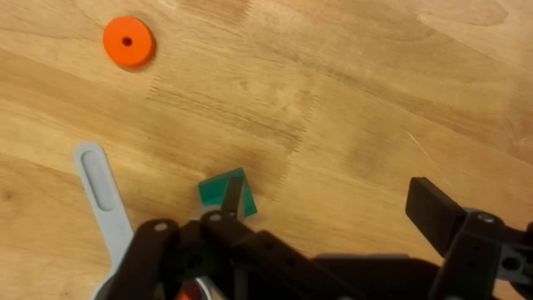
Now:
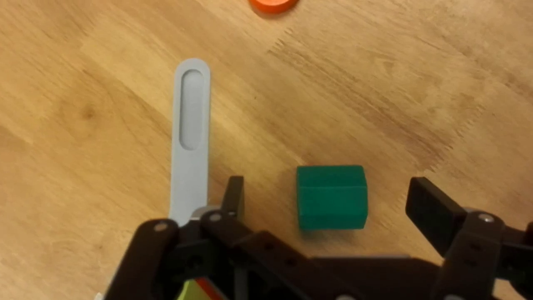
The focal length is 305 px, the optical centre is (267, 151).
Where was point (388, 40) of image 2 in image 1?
[237, 64]
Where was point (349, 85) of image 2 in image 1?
[219, 107]
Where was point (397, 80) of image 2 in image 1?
[253, 93]
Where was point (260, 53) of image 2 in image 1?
[140, 102]
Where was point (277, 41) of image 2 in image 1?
[150, 88]
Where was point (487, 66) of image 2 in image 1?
[312, 65]
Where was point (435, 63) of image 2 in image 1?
[276, 73]
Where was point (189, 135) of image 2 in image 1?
[104, 199]
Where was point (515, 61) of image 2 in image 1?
[329, 56]
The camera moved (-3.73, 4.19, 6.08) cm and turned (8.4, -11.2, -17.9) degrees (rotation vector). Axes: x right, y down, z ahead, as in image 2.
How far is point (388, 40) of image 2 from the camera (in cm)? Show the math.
Match in image 1: (237, 64)
Lens distortion: small
Without the rotation = (237, 64) rotated by (-8.4, 11.2, 17.9) degrees = (317, 114)
Disparity in y = 114 - 40 = 74 px
Pixels from centre = 114 - 151 = -37 px
Depth = (focal length · move down - pixels from centre · move ahead) / disparity = (305 · 4.19 - (-37) · 6.08) / 74 = (1277.95 - (-224.96)) / 74 = 1502.91 / 74 = 20.3 cm
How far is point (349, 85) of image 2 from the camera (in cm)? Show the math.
Match in image 1: (219, 107)
Lens distortion: small
Without the rotation = (219, 107) rotated by (-8.4, 11.2, 17.9) degrees = (287, 148)
Disparity in y = 148 - 85 = 63 px
Pixels from centre = 148 - 151 = -3 px
Depth = (focal length · move down - pixels from centre · move ahead) / disparity = (305 · 4.19 - (-3) · 6.08) / 63 = (1277.95 - (-18.24)) / 63 = 1296.19 / 63 = 20.6 cm
